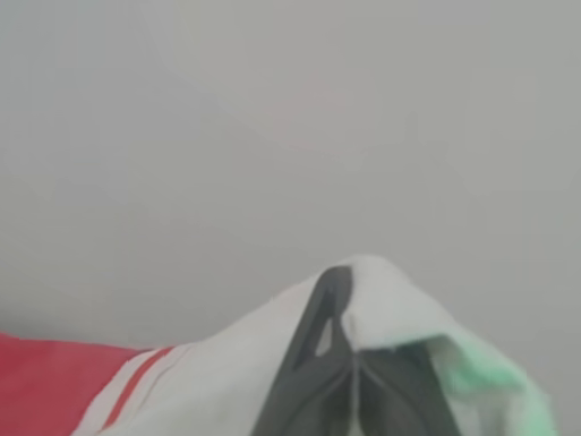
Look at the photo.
- Check whether the distance from the camera to pixel (232, 66) exceeds 33 cm. True or false?
- True.
- What is the Euclidean distance between pixel (515, 258) and pixel (443, 30) (cm)? Tell me briefly.
- Estimated: 21.3 cm.
- Tell me whether pixel (410, 84) is closer to the camera than pixel (111, 297). True or false?
- True.
